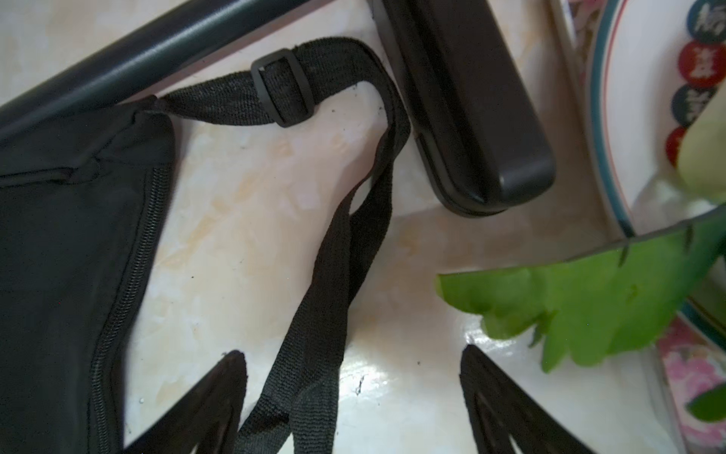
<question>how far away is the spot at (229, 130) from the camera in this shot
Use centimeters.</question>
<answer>14.4</answer>
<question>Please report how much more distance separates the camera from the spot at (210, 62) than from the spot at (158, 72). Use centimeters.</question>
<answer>2.1</answer>
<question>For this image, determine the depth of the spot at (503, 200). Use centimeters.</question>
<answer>9.0</answer>
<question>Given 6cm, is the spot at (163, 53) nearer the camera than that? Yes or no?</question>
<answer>No</answer>
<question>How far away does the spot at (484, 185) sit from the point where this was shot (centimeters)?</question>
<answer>9.3</answer>
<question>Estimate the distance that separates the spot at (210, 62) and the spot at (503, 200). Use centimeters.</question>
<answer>16.6</answer>
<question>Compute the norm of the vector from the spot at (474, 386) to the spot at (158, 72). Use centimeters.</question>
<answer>18.9</answer>
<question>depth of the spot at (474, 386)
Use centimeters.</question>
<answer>9.0</answer>
